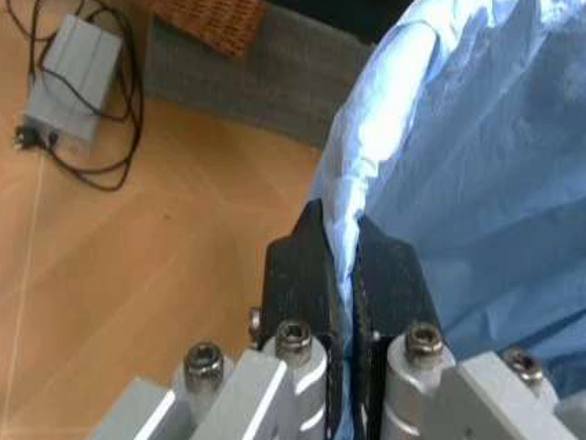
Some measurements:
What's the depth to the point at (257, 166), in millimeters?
1163 millimeters.
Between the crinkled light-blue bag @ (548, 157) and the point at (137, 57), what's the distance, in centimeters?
110.8 centimeters.
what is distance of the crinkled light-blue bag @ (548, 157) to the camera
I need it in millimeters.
193 millimeters.
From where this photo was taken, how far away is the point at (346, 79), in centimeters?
122.4 centimeters.
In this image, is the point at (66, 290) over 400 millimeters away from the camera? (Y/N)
Y.
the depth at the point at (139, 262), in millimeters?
924 millimeters.
